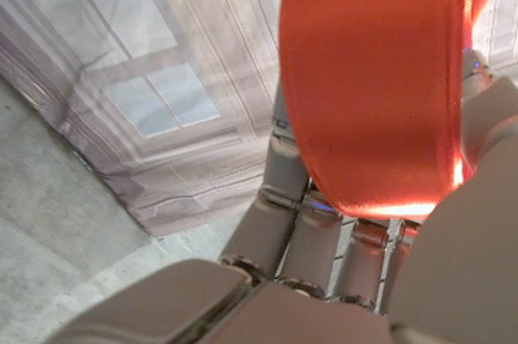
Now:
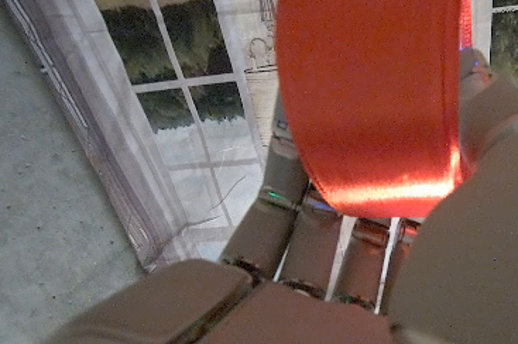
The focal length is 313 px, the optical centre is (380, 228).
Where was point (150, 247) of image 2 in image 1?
[54, 104]
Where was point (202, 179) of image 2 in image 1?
[76, 5]
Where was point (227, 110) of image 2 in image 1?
out of view
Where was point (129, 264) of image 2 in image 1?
[39, 130]
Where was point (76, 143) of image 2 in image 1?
out of view
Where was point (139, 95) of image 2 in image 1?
out of view
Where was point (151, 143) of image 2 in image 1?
out of view
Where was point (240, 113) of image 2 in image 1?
out of view
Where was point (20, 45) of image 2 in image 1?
out of view
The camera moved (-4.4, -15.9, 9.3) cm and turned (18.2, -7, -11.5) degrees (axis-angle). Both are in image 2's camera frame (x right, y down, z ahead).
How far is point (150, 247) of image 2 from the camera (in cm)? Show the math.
In image 1: (54, 104)
Lens distortion: small, but non-square pixels can throw off triangulation
Depth by eye ≈ 63.6 cm
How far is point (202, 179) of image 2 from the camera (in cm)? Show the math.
In image 1: (76, 5)
Lens distortion: small, but non-square pixels can throw off triangulation
Depth by eye ≈ 56.4 cm
